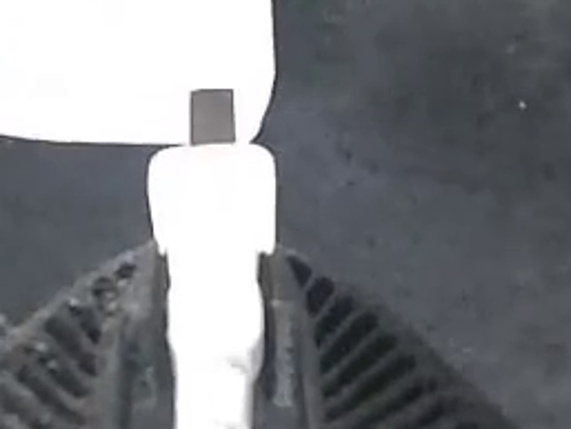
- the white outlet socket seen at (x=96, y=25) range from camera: 137 mm.
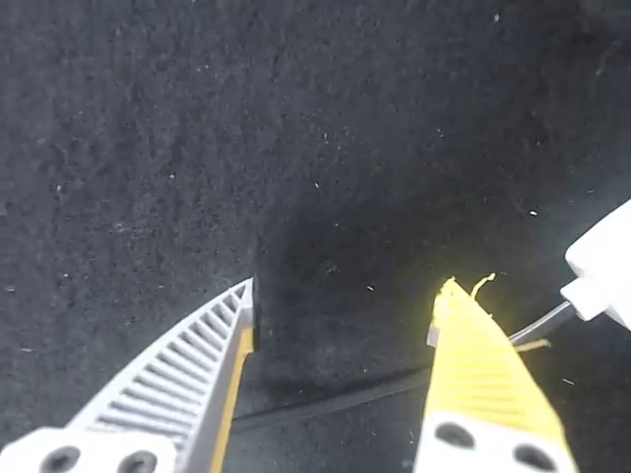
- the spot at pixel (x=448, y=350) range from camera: 99 mm.
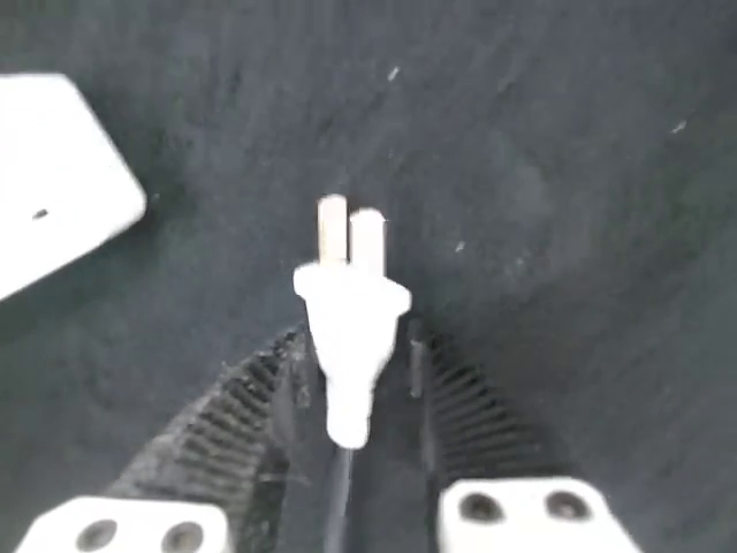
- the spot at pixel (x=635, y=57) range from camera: 99 mm.
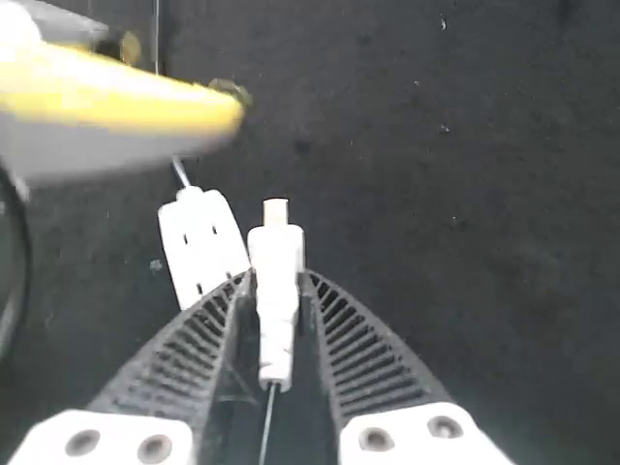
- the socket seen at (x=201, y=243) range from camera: 176 mm.
